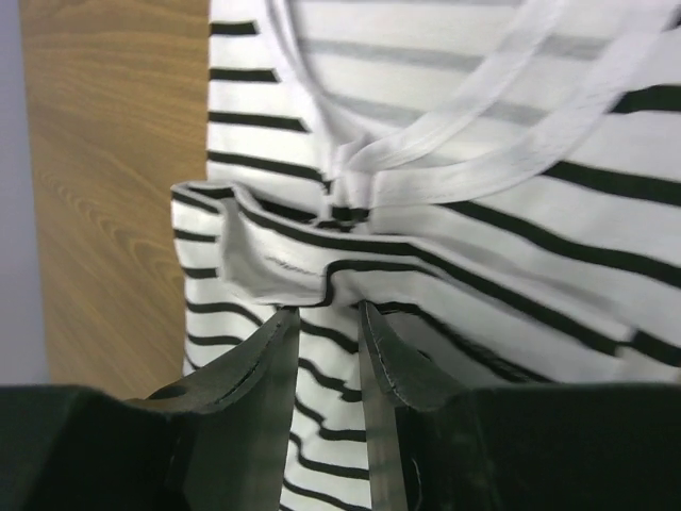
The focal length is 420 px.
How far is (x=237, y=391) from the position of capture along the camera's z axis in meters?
0.074

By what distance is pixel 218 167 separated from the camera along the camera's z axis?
0.692 ft

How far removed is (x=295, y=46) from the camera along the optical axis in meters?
0.170

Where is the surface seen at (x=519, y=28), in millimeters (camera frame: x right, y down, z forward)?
(48, -63, 113)

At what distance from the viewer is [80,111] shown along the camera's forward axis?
350mm

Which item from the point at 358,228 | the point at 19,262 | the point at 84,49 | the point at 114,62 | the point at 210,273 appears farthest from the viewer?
the point at 19,262

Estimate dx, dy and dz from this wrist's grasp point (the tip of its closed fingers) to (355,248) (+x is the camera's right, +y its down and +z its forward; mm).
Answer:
(10, -23, -1)

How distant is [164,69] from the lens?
0.244m

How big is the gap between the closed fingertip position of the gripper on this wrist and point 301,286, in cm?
2.1

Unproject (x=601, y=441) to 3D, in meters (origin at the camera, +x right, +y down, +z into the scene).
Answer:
(0.019, 0.014, 0.031)

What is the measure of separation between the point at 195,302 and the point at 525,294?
0.533 ft

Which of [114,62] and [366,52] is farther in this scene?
[114,62]

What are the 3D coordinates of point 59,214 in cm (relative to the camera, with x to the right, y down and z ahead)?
(-30.0, -4.7, 44.1)

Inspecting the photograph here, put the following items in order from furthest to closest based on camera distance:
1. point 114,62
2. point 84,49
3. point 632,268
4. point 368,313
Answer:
point 84,49 → point 114,62 → point 368,313 → point 632,268

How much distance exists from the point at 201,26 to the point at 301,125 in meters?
0.093

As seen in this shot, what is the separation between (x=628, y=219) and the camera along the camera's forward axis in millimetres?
104

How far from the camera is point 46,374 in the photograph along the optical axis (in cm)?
60.9

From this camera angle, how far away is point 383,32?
142 mm

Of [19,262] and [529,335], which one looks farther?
[19,262]

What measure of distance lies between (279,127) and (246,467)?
0.143m

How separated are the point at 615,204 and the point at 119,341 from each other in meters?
0.390

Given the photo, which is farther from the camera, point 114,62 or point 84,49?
point 84,49

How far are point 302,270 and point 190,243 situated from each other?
0.243ft

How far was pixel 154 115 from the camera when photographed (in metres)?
0.262

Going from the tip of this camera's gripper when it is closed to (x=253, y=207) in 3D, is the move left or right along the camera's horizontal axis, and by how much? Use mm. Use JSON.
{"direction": "left", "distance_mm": 31}

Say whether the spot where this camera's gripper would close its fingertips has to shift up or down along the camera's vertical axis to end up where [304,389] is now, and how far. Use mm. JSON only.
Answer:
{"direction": "down", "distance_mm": 38}
